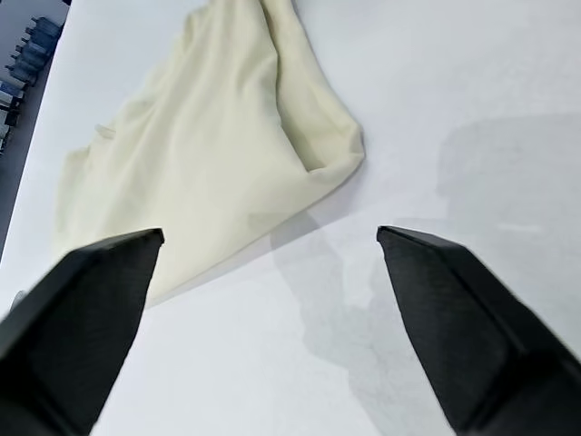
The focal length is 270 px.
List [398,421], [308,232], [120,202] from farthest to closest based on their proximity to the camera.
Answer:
[120,202], [308,232], [398,421]

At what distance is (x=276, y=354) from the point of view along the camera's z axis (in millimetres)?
149

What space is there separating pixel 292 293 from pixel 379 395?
0.062 metres

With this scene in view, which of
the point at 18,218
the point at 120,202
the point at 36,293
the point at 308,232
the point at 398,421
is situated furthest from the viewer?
the point at 18,218

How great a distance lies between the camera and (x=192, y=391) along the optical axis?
0.175 meters

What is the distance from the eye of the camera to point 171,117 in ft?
0.817

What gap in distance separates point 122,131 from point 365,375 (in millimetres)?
329

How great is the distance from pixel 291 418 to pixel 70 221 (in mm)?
339

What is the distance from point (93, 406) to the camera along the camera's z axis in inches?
2.46

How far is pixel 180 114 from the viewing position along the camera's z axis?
9.60 inches

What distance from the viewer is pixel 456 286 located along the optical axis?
6.1cm

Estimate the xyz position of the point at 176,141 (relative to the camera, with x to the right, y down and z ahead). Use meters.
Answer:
(-0.097, -0.078, 0.236)

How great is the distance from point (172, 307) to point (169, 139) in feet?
0.478

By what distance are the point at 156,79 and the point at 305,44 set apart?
0.632 ft

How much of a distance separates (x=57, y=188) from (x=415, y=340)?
47.6cm

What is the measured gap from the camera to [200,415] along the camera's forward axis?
0.547ft

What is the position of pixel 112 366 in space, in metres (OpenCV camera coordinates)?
(-0.045, 0.034, 0.069)

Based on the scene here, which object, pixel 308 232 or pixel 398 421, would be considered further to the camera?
pixel 308 232

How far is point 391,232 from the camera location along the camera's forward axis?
91 millimetres

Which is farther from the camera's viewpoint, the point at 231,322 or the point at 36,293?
the point at 231,322

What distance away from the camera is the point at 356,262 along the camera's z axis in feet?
0.449

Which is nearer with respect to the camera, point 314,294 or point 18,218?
point 314,294

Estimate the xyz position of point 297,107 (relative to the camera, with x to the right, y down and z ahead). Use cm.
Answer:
(0.5, -7.8, 17.1)
